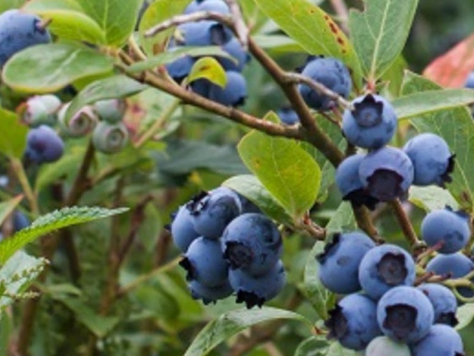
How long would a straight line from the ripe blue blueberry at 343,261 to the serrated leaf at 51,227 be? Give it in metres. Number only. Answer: 0.057
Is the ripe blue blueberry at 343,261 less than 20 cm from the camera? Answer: no
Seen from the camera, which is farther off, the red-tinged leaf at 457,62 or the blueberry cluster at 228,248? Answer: red-tinged leaf
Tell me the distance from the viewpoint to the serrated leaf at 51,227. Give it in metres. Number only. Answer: 0.389
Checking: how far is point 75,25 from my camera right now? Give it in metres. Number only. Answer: 0.375
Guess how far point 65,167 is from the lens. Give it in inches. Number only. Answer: 20.9
